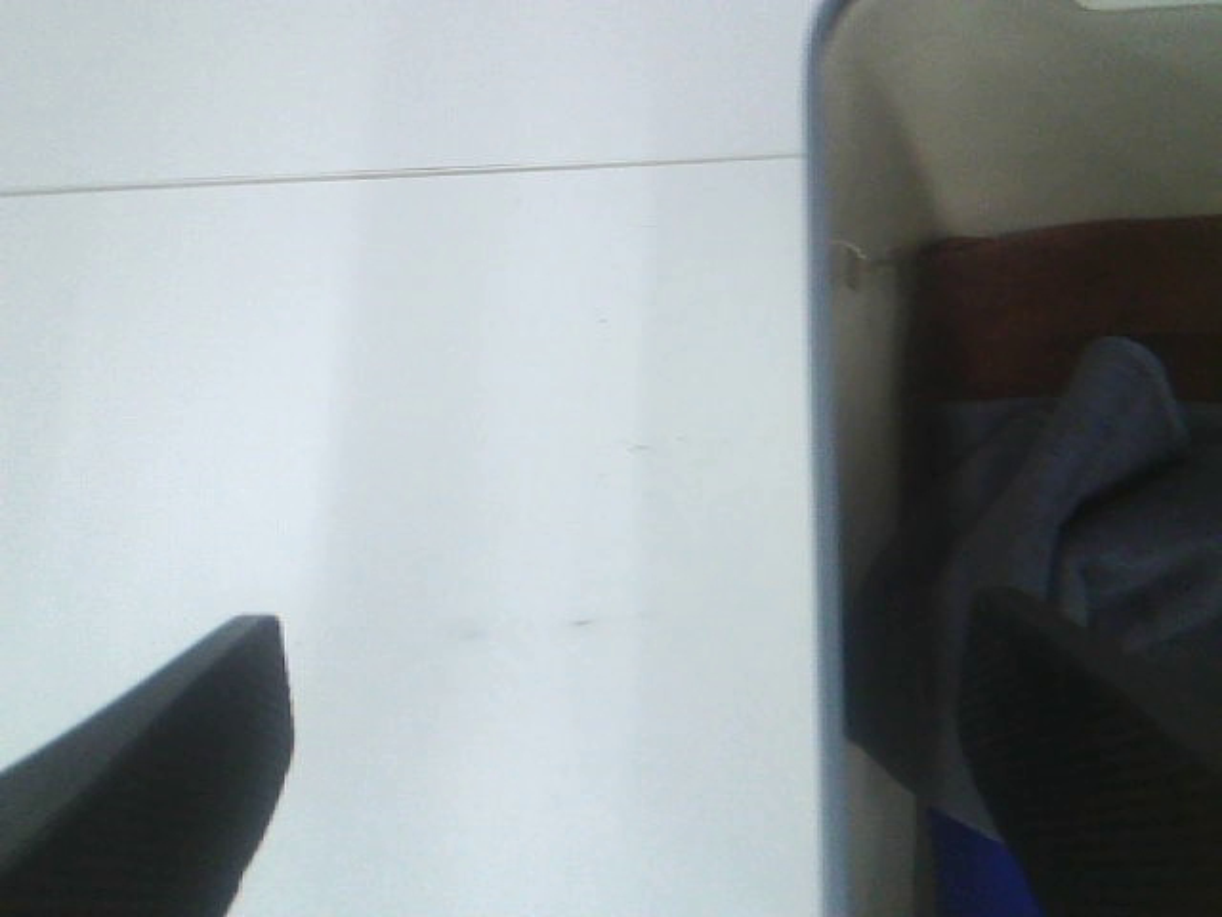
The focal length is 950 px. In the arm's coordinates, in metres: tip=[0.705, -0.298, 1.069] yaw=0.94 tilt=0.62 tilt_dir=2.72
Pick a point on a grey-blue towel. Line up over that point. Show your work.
Grey-blue towel: at (1077, 507)
Going straight down, the gripper lands at: (698, 662)
Error right in the picture ≈ 0.153 m
Error up in the picture ≈ 0.061 m
Picture right, in the arm's axes = (cos(yaw), sin(yaw)) = (cos(0.94), sin(0.94)) = (0.590, 0.808)
Picture up, in the arm's axes = (-sin(yaw), cos(yaw)) = (-0.808, 0.590)
Move = error right × picture right + error up × picture up = 0.153 × (0.590, 0.808) + 0.061 × (-0.808, 0.590) = (0.041, 0.160) m
Target = tip + move = (0.705, -0.298) + (0.041, 0.160) = (0.746, -0.138) m
Distance to move = √(0.041² + 0.160²) = 0.165 m
Lined up already (within 0.02 m)? 0.165 ≥ 0.02, so no
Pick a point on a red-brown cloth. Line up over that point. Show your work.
Red-brown cloth: at (1070, 306)
Going straight down, the gripper lands at: (698, 662)
Error right in the picture ≈ 0.165 m
Error up in the picture ≈ 0.151 m
Picture right, in the arm's axes = (cos(yaw), sin(yaw)) = (cos(0.94), sin(0.94)) = (0.590, 0.808)
Picture up, in the arm's axes = (-sin(yaw), cos(yaw)) = (-0.808, 0.590)
Move = error right × picture right + error up × picture up = 0.165 × (0.590, 0.808) + 0.151 × (-0.808, 0.590) = (-0.025, 0.222) m
Target = tip + move = (0.705, -0.298) + (-0.025, 0.222) = (0.680, -0.076) m
Distance to move = √((-0.025)² + 0.222²) = 0.223 m
Lined up already (within 0.02 m)? 0.223 ≥ 0.02, so no
